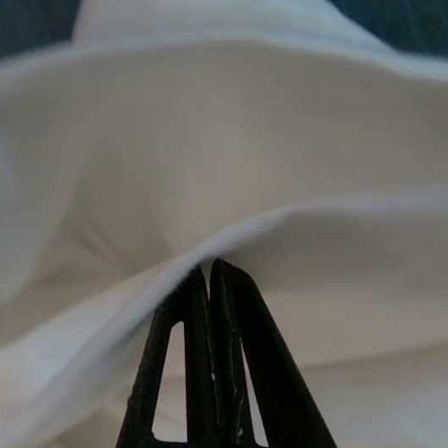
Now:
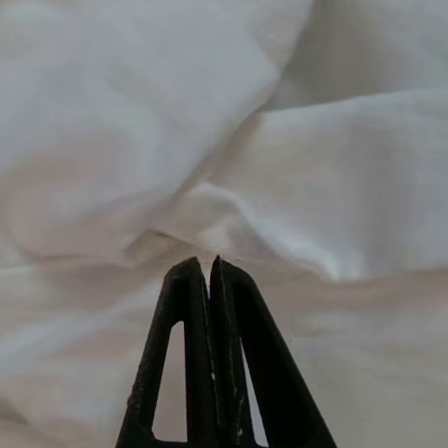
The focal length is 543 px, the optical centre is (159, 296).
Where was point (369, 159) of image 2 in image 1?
out of view
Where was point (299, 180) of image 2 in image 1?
out of view
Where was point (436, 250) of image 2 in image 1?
out of view
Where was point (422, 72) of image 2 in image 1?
out of view
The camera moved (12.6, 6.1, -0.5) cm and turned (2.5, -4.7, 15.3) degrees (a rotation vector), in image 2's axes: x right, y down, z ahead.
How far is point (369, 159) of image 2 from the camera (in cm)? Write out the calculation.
In image 1: out of view, so can't triangulate
Depth ~ 13.0 cm
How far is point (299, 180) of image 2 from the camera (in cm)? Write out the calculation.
In image 1: out of view, so can't triangulate
Depth ~ 13.5 cm
